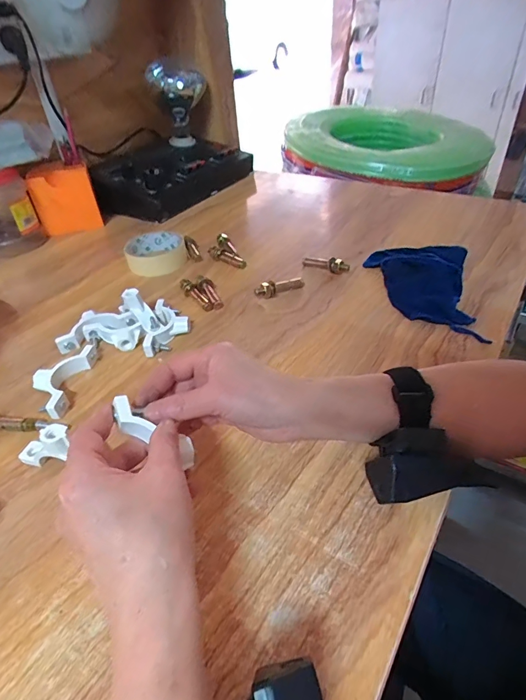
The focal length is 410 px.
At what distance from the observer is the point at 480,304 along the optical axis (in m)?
0.475

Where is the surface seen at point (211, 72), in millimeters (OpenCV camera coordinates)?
(-107, -581, 854)

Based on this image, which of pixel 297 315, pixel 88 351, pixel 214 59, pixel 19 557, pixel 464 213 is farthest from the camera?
pixel 214 59

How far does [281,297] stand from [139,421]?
0.933ft

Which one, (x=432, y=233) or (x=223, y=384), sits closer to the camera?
(x=223, y=384)

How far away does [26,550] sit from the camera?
28.2cm

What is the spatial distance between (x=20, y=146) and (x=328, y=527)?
2.238 feet

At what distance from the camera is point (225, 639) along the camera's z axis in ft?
0.776

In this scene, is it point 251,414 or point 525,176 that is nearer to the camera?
point 251,414

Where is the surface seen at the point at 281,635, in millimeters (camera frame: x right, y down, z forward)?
(11, 165, 236)

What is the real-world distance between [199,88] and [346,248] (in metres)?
0.548

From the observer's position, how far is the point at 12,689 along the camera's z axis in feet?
0.737

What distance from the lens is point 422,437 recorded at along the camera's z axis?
275mm

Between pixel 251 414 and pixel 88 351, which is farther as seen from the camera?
pixel 88 351

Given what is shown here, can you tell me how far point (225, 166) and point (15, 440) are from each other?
2.265ft

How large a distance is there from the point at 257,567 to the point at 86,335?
0.318m

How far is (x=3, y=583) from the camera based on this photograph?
267mm

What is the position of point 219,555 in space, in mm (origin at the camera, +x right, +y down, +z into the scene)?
(-29, 137, 272)

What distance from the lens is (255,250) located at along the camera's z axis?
64.3cm

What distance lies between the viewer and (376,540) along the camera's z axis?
0.274 m

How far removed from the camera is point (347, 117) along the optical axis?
1272 millimetres

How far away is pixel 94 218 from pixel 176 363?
0.553 meters

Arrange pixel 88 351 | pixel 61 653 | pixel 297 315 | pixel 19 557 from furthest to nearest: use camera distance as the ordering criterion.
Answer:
pixel 297 315, pixel 88 351, pixel 19 557, pixel 61 653
